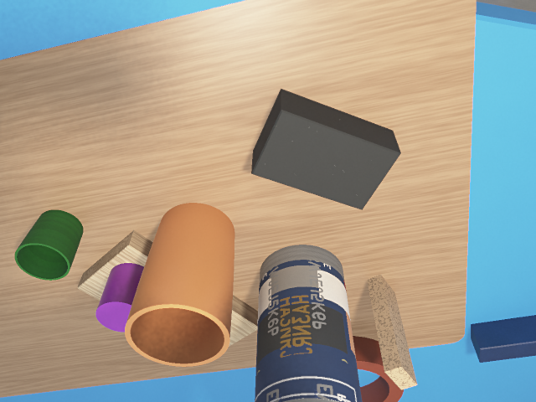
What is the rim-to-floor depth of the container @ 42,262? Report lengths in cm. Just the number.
3.0
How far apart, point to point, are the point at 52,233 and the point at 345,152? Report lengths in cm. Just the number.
19.3
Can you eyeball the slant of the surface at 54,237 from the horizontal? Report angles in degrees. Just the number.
87
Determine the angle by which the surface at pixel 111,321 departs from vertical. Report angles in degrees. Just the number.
90
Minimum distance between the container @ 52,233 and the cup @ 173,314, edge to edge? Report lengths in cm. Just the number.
5.0
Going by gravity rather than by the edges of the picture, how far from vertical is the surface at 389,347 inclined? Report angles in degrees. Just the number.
0
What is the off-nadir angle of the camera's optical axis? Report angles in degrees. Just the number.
39
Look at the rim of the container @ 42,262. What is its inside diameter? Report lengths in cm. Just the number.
3.2
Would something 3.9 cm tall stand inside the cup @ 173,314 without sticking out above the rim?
yep
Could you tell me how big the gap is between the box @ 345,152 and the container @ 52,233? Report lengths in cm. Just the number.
13.3
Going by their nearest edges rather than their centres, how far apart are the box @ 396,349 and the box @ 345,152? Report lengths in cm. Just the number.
8.8
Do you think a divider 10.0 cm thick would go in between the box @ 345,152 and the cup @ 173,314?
nope
